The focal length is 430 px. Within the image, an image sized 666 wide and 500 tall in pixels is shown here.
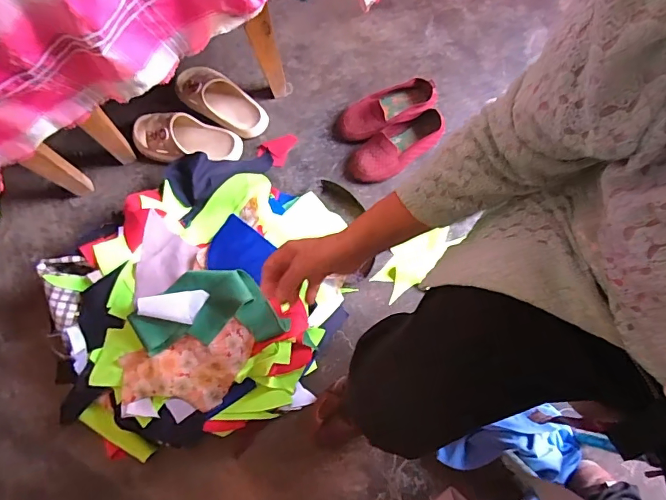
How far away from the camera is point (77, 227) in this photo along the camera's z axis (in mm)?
905

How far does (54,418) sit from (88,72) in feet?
1.995

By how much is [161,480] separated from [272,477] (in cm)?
19.2

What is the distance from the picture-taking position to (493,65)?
944 millimetres

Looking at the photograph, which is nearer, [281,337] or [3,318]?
[281,337]

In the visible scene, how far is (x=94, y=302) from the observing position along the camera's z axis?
0.773 m

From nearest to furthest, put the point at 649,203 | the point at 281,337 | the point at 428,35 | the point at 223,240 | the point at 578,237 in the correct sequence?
the point at 649,203, the point at 578,237, the point at 281,337, the point at 223,240, the point at 428,35

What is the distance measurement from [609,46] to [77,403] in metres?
0.864

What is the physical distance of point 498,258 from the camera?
387 millimetres

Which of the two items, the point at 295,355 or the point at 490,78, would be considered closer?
the point at 295,355

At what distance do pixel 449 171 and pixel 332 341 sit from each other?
47.4cm

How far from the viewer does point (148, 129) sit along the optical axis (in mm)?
912

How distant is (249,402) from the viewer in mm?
734

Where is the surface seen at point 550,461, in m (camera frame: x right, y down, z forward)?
(0.343, 0.334, 0.650)

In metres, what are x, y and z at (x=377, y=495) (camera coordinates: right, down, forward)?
(0.078, 0.419, 0.732)

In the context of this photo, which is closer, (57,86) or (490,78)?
(57,86)

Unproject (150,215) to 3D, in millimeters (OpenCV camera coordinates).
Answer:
(-323, -62, 803)

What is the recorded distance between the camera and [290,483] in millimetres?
750

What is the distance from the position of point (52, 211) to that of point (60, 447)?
1.468ft

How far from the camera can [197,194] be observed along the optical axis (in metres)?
0.839

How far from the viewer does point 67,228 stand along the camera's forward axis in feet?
2.961

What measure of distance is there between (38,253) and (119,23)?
548 mm

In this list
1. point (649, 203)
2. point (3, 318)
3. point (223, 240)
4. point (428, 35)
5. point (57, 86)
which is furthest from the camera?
point (428, 35)
